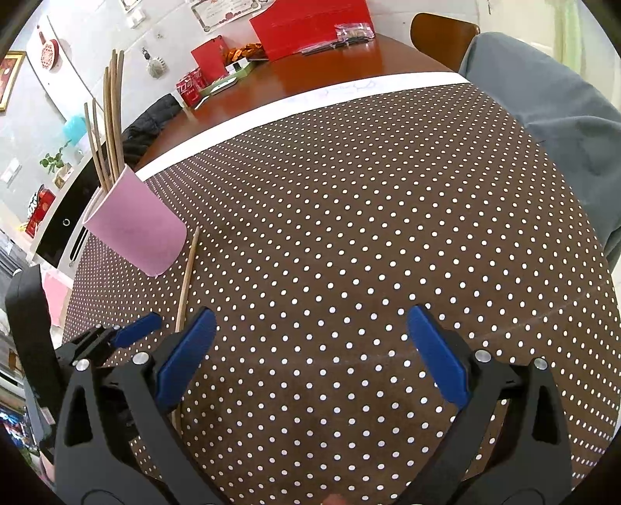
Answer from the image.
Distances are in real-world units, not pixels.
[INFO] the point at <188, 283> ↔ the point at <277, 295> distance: 9.6 cm
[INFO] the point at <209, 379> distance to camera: 14.3 cm
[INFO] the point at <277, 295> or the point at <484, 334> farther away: the point at <277, 295>
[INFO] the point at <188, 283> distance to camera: 19.8 cm
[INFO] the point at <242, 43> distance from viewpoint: 73.7 cm
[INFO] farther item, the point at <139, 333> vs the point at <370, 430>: the point at <139, 333>
